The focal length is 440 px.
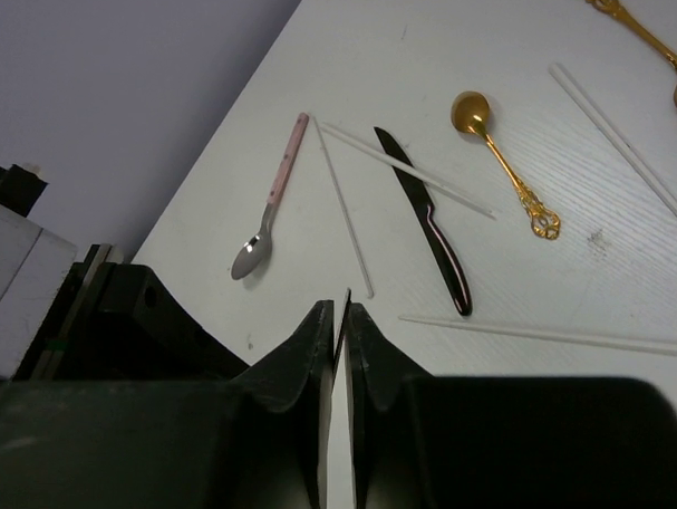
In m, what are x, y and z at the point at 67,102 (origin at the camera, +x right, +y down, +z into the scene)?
(-0.334, -0.187, 0.533)

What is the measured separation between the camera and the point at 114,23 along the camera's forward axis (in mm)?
509

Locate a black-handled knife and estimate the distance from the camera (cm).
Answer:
(425, 224), 39.9 cm

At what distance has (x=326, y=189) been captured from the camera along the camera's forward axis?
0.48m

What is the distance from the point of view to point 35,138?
0.54 meters

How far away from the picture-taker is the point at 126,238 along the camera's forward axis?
2.295ft

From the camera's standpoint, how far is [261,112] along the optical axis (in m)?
0.58

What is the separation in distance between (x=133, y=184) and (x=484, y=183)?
0.51 m

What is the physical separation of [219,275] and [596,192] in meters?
0.42

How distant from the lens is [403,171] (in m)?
0.43

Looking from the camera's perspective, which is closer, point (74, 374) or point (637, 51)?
point (74, 374)

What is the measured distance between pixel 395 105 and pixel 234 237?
252 mm

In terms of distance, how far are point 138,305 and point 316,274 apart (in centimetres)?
31.8

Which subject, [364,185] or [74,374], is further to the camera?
[364,185]

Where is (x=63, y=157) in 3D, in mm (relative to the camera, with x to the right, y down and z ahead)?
(-363, -127, 571)

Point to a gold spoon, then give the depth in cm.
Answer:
(500, 162), 37.3 cm

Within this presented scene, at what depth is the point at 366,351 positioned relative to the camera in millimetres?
98

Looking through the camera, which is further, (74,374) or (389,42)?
(389,42)

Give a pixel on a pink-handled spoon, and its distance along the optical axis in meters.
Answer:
[269,201], 0.517 meters

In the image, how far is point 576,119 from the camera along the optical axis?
0.34 metres
